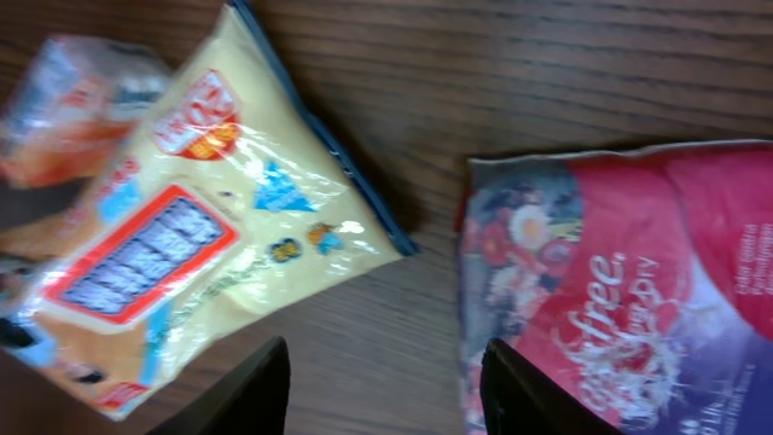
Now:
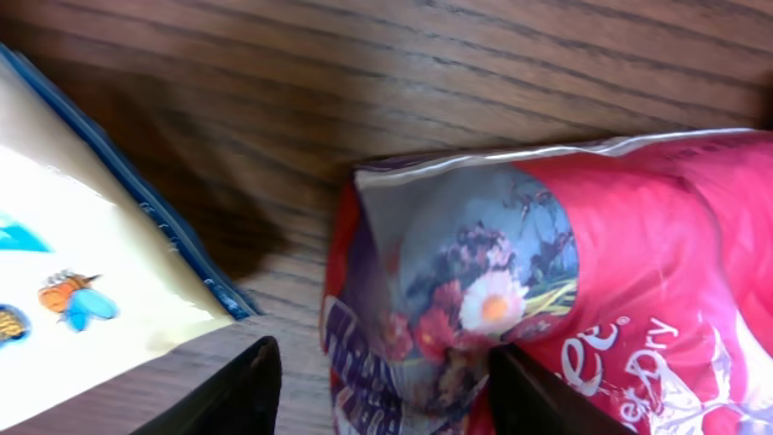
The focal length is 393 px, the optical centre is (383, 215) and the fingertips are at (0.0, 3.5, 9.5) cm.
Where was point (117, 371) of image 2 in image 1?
[341, 280]
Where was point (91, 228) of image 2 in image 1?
[335, 200]
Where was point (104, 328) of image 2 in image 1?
[336, 254]
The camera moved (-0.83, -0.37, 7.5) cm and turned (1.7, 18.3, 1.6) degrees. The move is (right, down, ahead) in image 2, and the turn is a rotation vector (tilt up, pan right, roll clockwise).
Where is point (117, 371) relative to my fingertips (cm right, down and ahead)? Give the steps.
In image 1: (341, 280)
Lens distortion: small
Without the rotation = (341, 280) rotated by (-1.7, -18.3, -1.6) degrees = (206, 302)
Shift in x = 206 - 117 = 89 px
Pixels from centre = 206 - 383 = -177 px
Depth = (focal length * move right - pixels from centre * move ahead) / shift = (393 * (-0.83) - (-177) * 7.5) / 89 = (-326.19 - (-1327.5)) / 89 = 1001.31 / 89 = 11.3 cm
Right of the camera = (x - centre x) * depth / focal length = (117 - 383) * 11.3 / 393 = -7.6 cm
Down from the camera = (y - centre y) * depth / focal length = (371 - 215) * 11.3 / 393 = 4.5 cm
Offset = (right, down, depth) - fingertips = (-7.6, 4.5, 11.3) - (0.0, 3.5, 9.5) = (-7.6, 1.0, 1.8) cm
Between the fingers? no
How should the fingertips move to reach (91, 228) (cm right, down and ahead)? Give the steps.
In image 1: (335, 200)
Lens distortion: small
Without the rotation = (335, 200) rotated by (-1.7, -18.3, -1.6) degrees = (197, 214)
Shift in x = 197 - 91 = 106 px
Pixels from centre = 197 - 383 = -186 px
Depth = (focal length * move right - pixels from centre * move ahead) / shift = (393 * (-0.83) - (-186) * 7.5) / 106 = (-326.19 - (-1395)) / 106 = 1068.81 / 106 = 10.1 cm
Right of the camera = (x - centre x) * depth / focal length = (91 - 383) * 10.1 / 393 = -7.5 cm
Down from the camera = (y - centre y) * depth / focal length = (228 - 215) * 10.1 / 393 = 0.3 cm
Offset = (right, down, depth) - fingertips = (-7.5, 0.3, 10.1) - (0.0, 3.5, 9.5) = (-7.5, -3.2, 0.6) cm
Between the fingers? no
